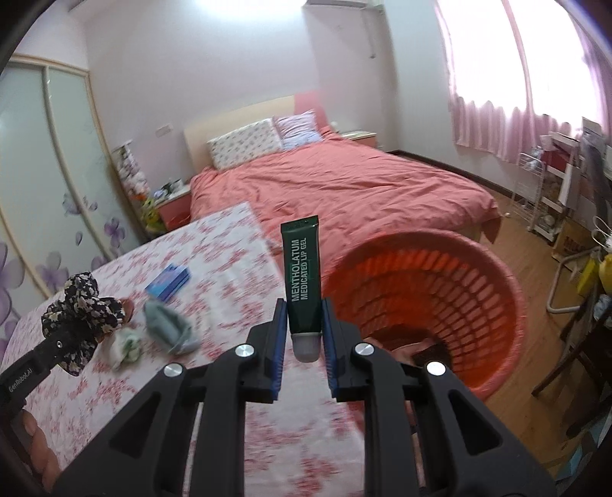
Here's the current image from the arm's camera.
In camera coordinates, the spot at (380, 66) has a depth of 2.238 m.
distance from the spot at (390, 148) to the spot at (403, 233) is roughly 3.088 m
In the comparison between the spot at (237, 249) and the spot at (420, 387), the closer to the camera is the spot at (420, 387).
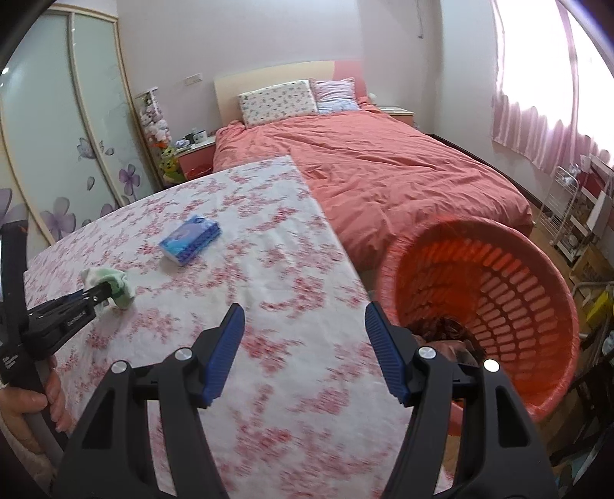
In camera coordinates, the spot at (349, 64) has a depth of 1.838 m.
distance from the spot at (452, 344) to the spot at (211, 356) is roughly 0.422 m
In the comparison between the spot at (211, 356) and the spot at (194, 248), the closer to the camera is the spot at (211, 356).
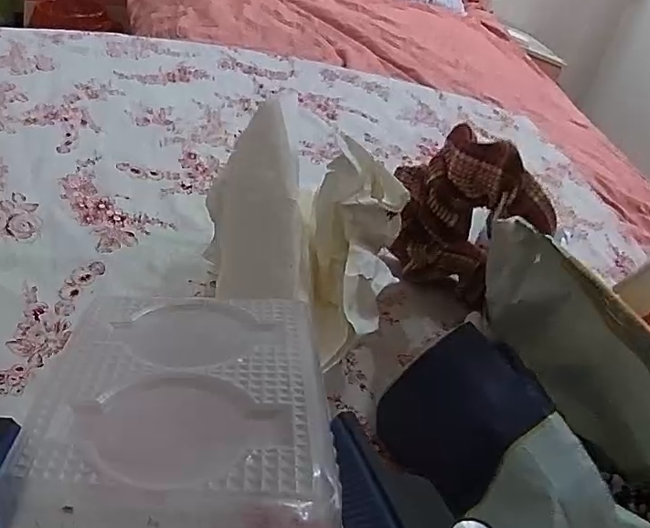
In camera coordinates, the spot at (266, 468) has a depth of 0.095 m.
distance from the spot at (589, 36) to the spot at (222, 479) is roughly 3.476 m
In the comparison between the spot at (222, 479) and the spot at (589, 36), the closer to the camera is the spot at (222, 479).
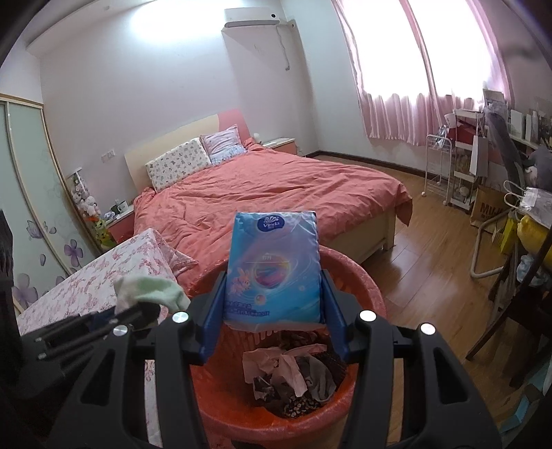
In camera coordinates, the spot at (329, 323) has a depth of 0.087 m.
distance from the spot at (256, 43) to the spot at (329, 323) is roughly 3.209 m
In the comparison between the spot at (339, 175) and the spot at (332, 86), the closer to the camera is the spot at (339, 175).
